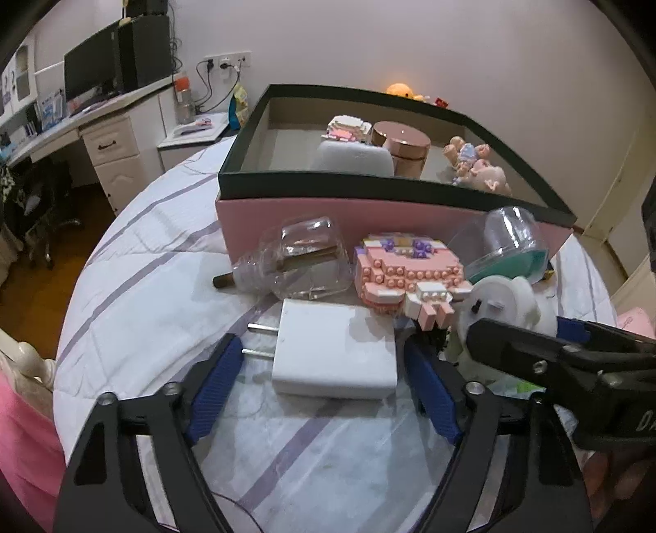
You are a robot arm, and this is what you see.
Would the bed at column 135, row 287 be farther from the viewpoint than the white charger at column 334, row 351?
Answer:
yes
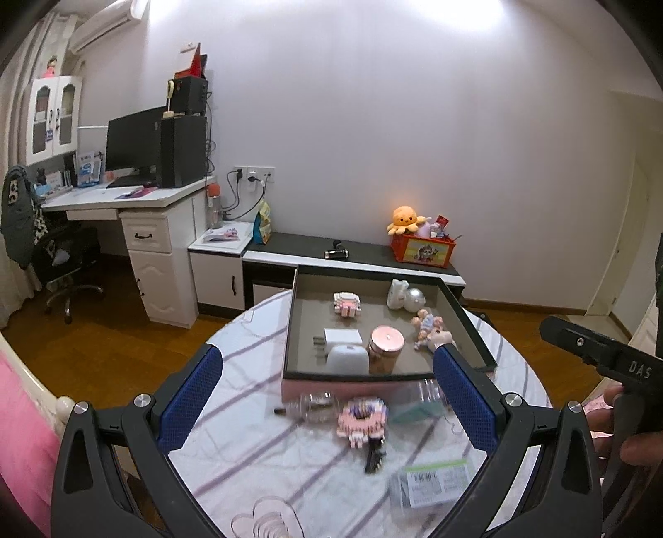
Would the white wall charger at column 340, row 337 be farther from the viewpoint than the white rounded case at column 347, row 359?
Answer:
yes
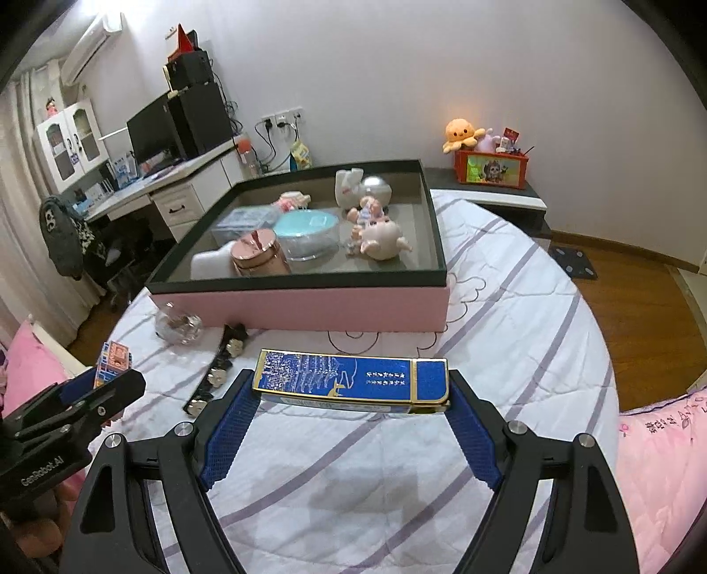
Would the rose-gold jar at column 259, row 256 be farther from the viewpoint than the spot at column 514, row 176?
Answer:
no
